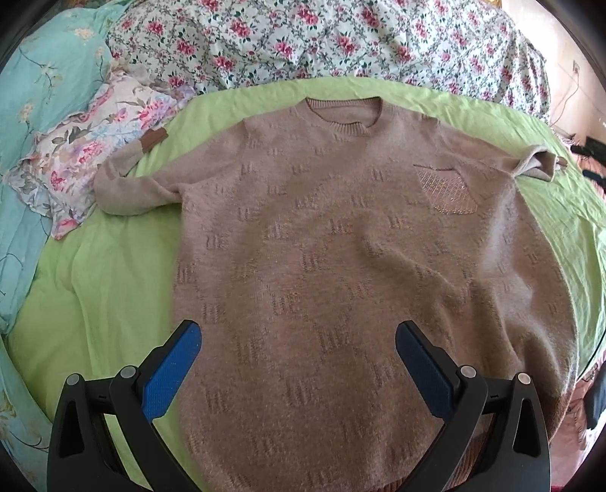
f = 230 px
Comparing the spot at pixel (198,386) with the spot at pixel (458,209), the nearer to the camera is the spot at pixel (198,386).
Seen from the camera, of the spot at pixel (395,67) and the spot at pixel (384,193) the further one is the spot at pixel (395,67).
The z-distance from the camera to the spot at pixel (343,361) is 162 mm.
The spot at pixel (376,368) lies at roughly 153 mm from the camera.
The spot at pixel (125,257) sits 242 mm from the camera.
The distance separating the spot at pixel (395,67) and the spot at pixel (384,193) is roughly 441 mm.
